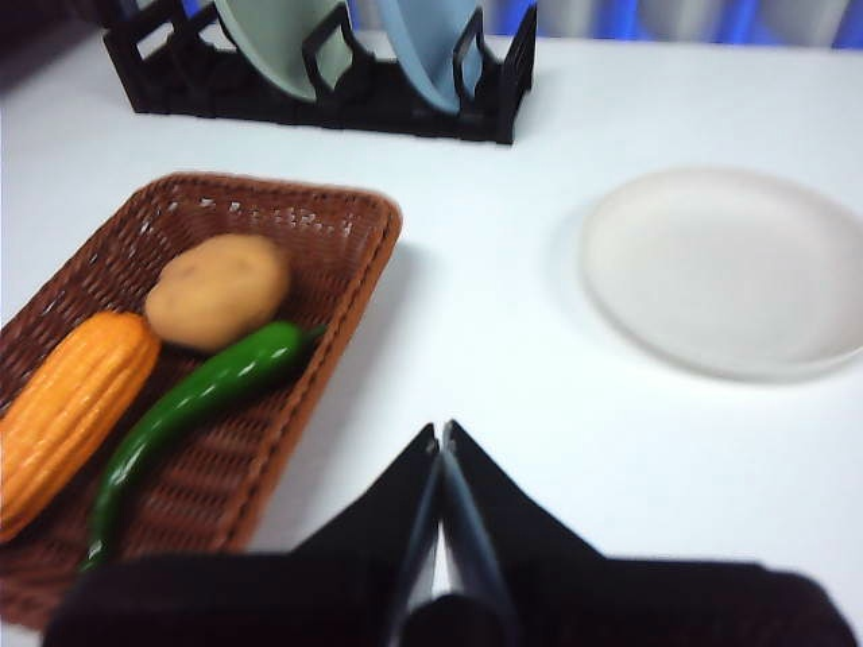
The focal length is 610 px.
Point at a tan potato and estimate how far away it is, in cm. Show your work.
Pixel: (219, 289)
Edges: (151, 329), (284, 253)
Apparent size = sqrt((284 - 151)^2 + (329 - 253)^2) = 153 px
Actual size ≈ 8.8 cm
Depth = focal length * actual size / apparent size = 610 * 8.8 / 153 = 35.1 cm
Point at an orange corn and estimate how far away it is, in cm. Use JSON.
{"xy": [68, 411], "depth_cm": 30.7}
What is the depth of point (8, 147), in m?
0.617
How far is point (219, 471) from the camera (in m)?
0.331
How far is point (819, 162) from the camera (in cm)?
52.9
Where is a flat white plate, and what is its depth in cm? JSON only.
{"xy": [722, 270], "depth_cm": 43.1}
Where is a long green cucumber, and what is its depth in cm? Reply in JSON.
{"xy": [190, 406], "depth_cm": 32.8}
